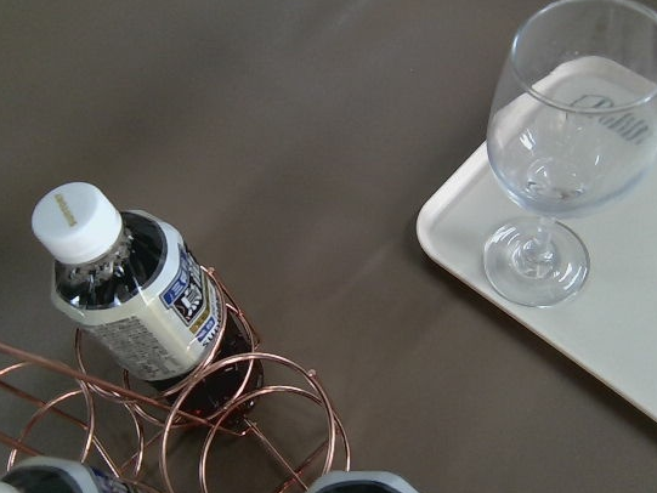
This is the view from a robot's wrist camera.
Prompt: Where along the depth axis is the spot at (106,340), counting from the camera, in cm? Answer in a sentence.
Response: The spot at (106,340) sits about 25.8 centimeters away.

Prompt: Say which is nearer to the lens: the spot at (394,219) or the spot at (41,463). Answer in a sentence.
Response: The spot at (41,463) sits closer.

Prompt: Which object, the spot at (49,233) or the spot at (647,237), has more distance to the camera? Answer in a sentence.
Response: The spot at (647,237) is further.

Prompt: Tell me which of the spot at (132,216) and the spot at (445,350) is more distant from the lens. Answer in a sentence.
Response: It's the spot at (445,350).

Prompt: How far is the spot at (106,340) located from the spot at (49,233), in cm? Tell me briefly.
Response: About 6.2 centimeters apart.

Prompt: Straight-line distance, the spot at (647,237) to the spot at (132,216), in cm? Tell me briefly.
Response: Roughly 33.5 centimeters in a straight line.

